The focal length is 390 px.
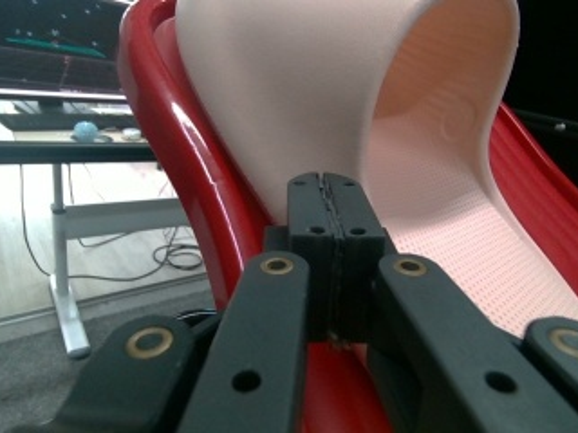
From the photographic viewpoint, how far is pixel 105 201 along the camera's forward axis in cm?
161.2

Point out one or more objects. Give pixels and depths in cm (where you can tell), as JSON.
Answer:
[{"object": "pink slipper", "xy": [318, 92]}, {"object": "red shelf", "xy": [156, 109]}, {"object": "monitor", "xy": [22, 44], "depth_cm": 117.6}]

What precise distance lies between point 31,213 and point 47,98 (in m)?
0.78

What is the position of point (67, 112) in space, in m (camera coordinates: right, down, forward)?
(-0.771, -0.362, 1.361)

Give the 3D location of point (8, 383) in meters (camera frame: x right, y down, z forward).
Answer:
(-0.859, 0.512, 1.196)

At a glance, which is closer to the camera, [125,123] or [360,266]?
[360,266]

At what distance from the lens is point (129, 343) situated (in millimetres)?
59

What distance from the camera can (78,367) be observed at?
4.266 ft

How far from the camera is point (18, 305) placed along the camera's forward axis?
1497 mm

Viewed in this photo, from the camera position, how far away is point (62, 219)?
144.5 cm

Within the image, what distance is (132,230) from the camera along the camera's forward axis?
66.00 inches

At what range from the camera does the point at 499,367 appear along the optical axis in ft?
0.18

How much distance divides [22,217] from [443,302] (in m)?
2.19

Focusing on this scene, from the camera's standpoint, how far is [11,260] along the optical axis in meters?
1.74

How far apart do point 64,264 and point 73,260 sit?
1.163 feet

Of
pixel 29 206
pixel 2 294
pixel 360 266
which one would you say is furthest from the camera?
pixel 29 206

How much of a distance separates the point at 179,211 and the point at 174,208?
3.4 cm

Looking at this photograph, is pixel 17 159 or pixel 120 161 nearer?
pixel 17 159
